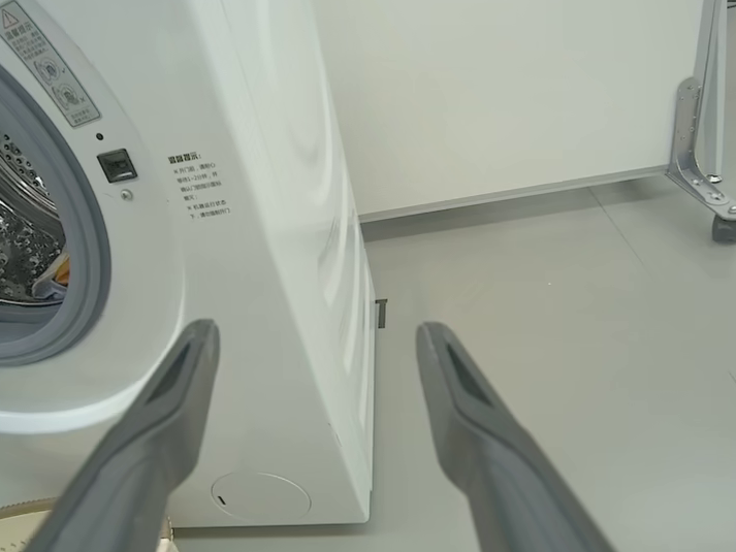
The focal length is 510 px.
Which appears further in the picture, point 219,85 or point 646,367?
point 646,367

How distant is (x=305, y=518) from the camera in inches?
20.68

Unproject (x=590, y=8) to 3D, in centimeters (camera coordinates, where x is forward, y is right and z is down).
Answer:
(80.7, 32.5, -39.5)

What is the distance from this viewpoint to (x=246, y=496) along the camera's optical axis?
1.654 ft

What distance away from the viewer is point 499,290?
2.812 feet

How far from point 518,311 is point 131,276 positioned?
0.597 meters

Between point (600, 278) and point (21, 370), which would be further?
point (600, 278)

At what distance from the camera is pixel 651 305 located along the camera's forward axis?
2.540ft

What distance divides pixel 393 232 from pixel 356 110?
0.284 m

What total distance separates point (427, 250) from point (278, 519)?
594mm

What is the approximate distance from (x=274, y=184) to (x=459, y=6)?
0.592m

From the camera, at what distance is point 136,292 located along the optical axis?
14.84 inches

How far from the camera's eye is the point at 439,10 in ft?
2.607

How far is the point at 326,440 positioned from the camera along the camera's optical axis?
0.449 meters

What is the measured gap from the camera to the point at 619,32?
0.828 m

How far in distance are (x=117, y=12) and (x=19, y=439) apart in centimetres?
41.9

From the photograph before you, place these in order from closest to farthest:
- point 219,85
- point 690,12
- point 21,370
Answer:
point 219,85, point 21,370, point 690,12

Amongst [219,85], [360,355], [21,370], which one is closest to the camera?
[219,85]

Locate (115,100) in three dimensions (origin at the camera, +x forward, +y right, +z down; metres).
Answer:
(0.290, -0.152, -0.106)

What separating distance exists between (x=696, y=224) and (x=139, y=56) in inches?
36.37

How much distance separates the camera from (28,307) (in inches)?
18.55

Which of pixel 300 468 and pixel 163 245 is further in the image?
pixel 300 468

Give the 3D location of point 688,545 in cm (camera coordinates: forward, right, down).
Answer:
(50.1, 29.3, 24.9)
